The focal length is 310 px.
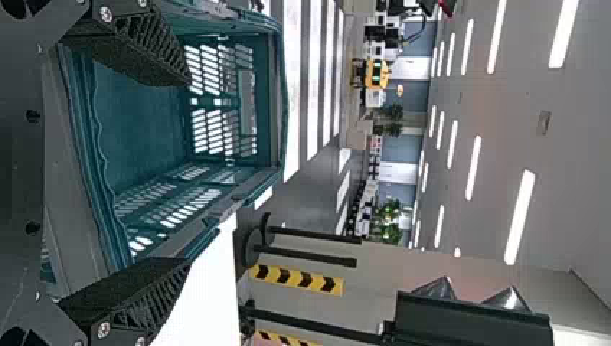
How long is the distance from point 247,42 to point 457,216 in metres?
7.344

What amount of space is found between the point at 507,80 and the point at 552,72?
135.6cm

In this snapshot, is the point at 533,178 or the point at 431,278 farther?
the point at 533,178

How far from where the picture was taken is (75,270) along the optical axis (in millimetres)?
177

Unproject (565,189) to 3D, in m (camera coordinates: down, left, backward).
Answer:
(0.170, -2.455, -2.922)

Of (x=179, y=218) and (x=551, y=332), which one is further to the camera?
(x=551, y=332)

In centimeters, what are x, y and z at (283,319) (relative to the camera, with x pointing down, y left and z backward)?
(82.0, 12.4, -172.6)

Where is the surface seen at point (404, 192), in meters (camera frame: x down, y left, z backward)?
(0.881, -4.154, -13.173)

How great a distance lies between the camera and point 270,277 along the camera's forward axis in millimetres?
2606

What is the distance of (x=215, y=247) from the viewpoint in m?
0.592

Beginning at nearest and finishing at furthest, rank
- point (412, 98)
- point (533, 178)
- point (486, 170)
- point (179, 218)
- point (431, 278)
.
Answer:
point (179, 218) → point (431, 278) → point (533, 178) → point (486, 170) → point (412, 98)

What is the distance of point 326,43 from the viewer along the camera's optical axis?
4.561 meters

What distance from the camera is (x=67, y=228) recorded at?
16.9 cm

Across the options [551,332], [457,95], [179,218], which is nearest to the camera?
[179,218]

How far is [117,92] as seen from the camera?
349mm

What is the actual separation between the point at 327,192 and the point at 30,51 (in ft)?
19.357

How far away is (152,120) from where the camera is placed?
0.405m

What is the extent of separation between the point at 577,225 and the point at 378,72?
4.709m

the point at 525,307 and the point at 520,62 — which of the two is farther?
the point at 520,62

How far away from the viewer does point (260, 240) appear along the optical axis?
2707 mm

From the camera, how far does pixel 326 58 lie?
15.261 feet

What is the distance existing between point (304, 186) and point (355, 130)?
2982 mm

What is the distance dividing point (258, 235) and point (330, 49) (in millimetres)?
3390
